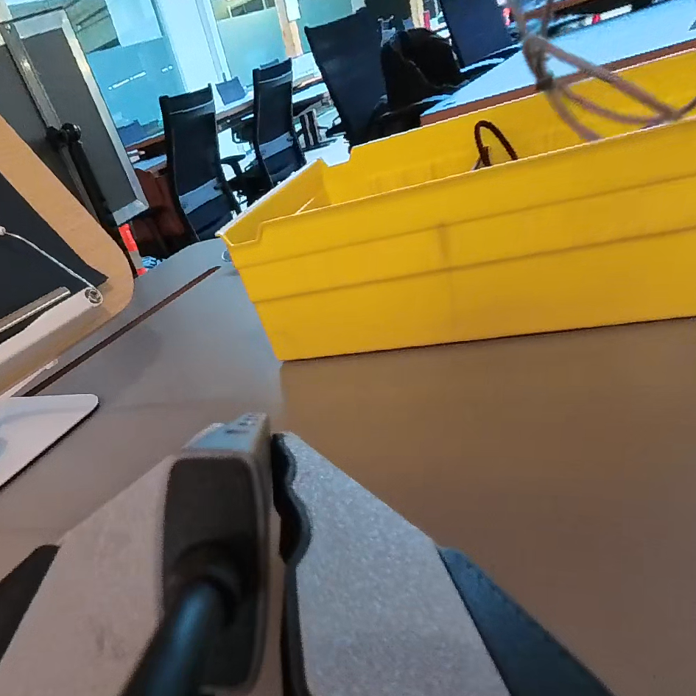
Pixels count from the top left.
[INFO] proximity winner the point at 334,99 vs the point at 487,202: the point at 487,202
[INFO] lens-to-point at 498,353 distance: 15.4 inches
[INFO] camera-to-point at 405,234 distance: 15.2 inches
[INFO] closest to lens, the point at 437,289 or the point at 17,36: the point at 437,289
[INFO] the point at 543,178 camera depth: 13.9 inches
